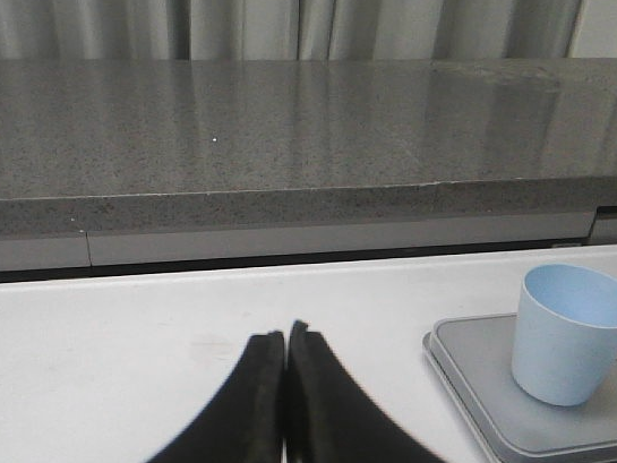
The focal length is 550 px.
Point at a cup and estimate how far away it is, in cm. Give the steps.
Location: (594, 305)
Edges: (560, 404), (587, 269)
Size in the image = √((587 − 560)² + (404 − 269)²) = 138 px
Physical size ≈ 9.9 cm
Depth = focal length × physical size / size in the image = 550 × 9.9 / 138 = 39.5 cm
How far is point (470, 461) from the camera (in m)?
0.40
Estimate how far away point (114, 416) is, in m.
0.43
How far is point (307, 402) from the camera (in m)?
0.09
